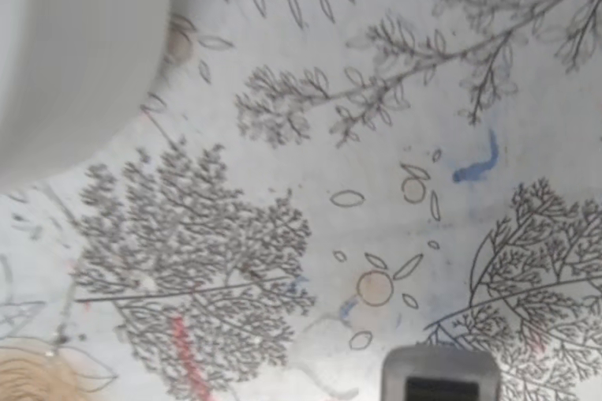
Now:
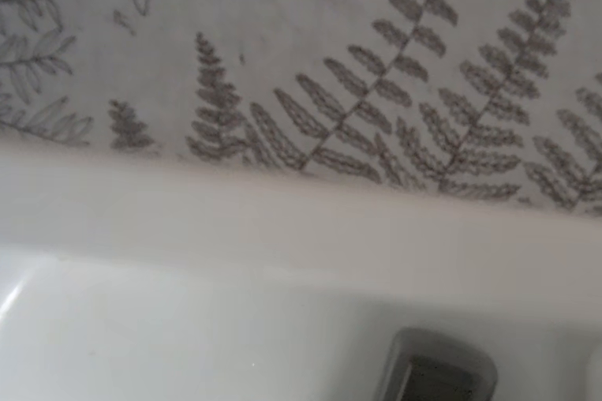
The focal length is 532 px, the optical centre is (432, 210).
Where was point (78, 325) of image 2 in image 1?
out of view
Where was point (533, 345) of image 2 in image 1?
out of view
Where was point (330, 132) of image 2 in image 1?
out of view
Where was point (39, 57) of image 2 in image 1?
out of view
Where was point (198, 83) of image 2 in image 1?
out of view
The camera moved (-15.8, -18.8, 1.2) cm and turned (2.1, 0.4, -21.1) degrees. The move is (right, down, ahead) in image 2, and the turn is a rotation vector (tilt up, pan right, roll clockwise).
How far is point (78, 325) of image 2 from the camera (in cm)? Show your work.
Same point in image 1: out of view, so can't triangulate
Depth ≈ 9.9 cm
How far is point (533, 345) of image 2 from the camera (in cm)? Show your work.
Same point in image 1: out of view, so can't triangulate
Depth ≈ 9.6 cm
